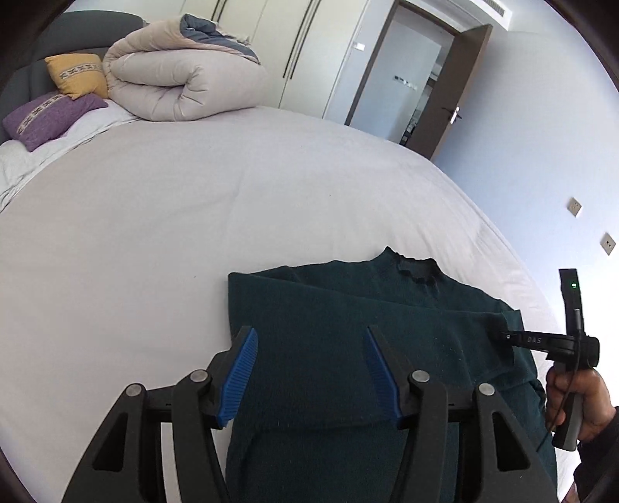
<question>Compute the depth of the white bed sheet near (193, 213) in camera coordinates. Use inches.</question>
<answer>11.3 inches</answer>
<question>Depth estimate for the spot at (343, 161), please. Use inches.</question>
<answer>24.3 inches</answer>
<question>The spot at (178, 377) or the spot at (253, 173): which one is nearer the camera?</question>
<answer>the spot at (178, 377)</answer>
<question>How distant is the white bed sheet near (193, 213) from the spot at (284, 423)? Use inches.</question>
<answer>10.6 inches</answer>
